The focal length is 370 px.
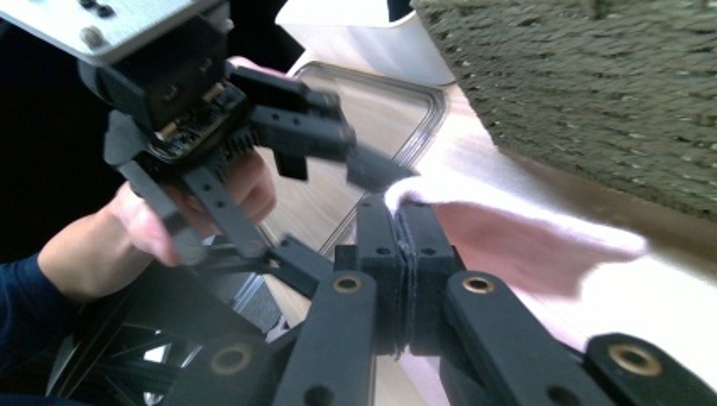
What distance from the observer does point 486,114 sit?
223 mm

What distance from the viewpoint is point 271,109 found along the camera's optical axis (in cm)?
17.8

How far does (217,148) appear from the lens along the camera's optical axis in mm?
172

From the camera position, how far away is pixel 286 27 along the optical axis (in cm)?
45.5

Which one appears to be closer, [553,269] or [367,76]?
[553,269]

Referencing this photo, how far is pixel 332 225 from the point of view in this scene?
0.312 meters

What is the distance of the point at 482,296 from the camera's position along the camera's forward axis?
6.7cm

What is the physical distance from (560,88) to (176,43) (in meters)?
0.161

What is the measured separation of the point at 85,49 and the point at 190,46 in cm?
4.0

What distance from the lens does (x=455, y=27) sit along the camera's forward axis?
17.0cm

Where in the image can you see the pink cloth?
[526,246]

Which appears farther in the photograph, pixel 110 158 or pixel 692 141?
pixel 110 158

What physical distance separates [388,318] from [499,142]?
19.4 cm

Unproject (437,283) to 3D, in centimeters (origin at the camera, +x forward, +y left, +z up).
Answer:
(7.8, -1.7, -1.7)

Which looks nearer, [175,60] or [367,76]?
[175,60]

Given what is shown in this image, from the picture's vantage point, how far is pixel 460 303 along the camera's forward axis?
6.5 cm

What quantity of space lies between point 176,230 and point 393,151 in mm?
204

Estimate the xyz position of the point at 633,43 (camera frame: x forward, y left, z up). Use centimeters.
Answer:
(11.3, -8.6, 4.9)
